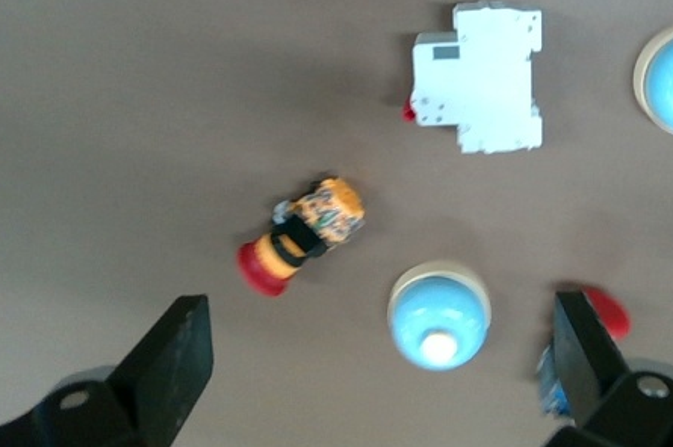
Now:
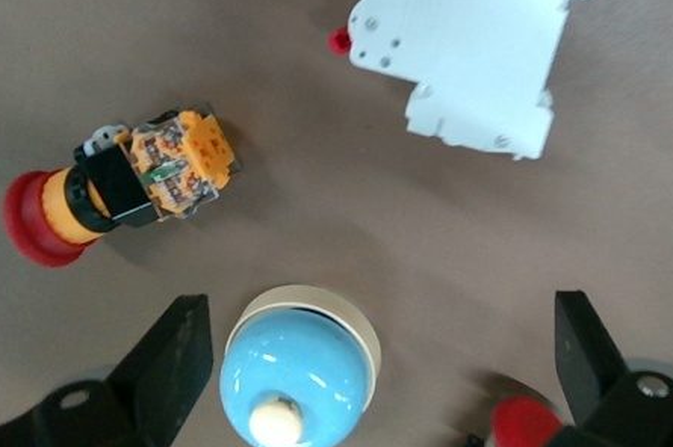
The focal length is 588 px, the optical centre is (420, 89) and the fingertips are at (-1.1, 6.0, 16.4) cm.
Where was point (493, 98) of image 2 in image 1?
[506, 120]
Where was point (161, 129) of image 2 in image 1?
[318, 195]
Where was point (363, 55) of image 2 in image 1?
[425, 118]
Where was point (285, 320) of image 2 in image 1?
[422, 286]
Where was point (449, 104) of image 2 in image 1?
[482, 131]
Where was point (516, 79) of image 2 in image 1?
[515, 106]
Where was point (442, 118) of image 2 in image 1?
[480, 140]
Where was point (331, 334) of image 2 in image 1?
[452, 286]
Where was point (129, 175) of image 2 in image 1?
[305, 228]
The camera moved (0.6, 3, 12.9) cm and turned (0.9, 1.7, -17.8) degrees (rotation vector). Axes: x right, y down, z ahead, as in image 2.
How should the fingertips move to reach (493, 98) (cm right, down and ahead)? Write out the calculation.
Match in image 1: (506, 120)
Lens distortion: small
Without the rotation = (506, 120) rotated by (-0.9, -1.7, 17.8) degrees = (474, 151)
Disparity in y = 151 - 98 = 53 px
Pixels from centre = 151 - 89 = 62 px
Depth = (focal length * move down - pixels from centre * move ahead) / disparity = (588 * 3 - 62 * 12.9) / 53 = (1764 - 799.8) / 53 = 964.2 / 53 = 18.2 cm
Right of the camera = (x - centre x) * depth / focal length = (493 - 420) * 18.2 / 588 = 2.3 cm
Down from the camera = (y - centre y) * depth / focal length = (98 - 89) * 18.2 / 588 = 0.3 cm
From the fingertips = (right, down, depth) - fingertips = (2.3, 0.3, 18.2) - (-1.1, 6.0, 16.4) = (3.4, -5.7, 1.8) cm
If I closed now, would that point be between the fingertips? no
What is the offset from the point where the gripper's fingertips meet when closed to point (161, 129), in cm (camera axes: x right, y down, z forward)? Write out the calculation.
Match in image 1: (318, 195)
Lens distortion: small
Without the rotation = (318, 195) rotated by (-0.9, -1.7, 17.8) degrees = (271, 166)
Disparity in x = 271 - 161 = 110 px
Pixels from centre = 271 - 420 = -149 px
Depth = (focal length * move right - pixels from centre * move ahead) / disparity = (588 * 0.6 - (-149) * 12.9) / 110 = (352.8 - (-1922.1)) / 110 = 2274.9 / 110 = 20.7 cm
Right of the camera = (x - centre x) * depth / focal length = (161 - 420) * 20.7 / 588 = -9.1 cm
Down from the camera = (y - centre y) * depth / focal length = (129 - 89) * 20.7 / 588 = 1.4 cm
From the fingertips = (right, down, depth) - fingertips = (-9.1, 1.4, 20.7) - (-1.1, 6.0, 16.4) = (-8.0, -4.6, 4.3) cm
If I closed now, would that point be between the fingertips? no
